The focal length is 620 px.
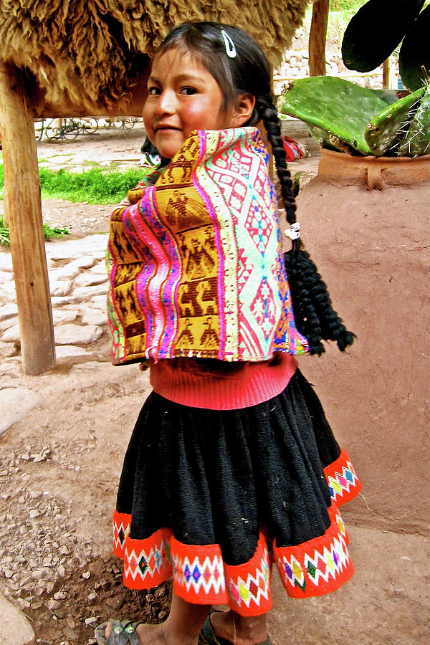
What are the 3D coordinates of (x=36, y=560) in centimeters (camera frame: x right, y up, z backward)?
(-49, -65, -172)

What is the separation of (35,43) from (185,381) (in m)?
1.45

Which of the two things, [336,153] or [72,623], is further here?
[336,153]

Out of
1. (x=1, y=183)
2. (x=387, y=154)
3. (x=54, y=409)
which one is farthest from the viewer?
(x=1, y=183)

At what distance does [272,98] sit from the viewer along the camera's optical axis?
51.4 inches

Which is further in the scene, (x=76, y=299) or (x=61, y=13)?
(x=76, y=299)

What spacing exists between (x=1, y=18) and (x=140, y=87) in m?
0.52

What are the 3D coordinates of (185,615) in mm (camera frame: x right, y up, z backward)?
(-63, -625, -1330)

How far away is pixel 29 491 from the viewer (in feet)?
6.52

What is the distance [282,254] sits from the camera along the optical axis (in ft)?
4.08

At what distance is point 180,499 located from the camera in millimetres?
1223

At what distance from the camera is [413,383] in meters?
1.73

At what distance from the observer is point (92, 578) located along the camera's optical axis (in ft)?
5.47

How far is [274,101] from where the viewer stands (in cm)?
142

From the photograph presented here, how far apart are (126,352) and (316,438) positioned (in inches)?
19.3

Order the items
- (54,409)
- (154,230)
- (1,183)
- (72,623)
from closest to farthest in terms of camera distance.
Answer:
(154,230) < (72,623) < (54,409) < (1,183)

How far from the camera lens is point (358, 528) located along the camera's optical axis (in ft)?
6.09

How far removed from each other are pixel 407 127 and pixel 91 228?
3.70 meters

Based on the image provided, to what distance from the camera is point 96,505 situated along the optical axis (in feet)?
6.36

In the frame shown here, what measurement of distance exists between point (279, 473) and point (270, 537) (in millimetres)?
165

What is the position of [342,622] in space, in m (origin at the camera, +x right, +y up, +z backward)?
(0.32, -0.74, -1.54)

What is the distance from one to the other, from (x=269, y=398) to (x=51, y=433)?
4.27 feet
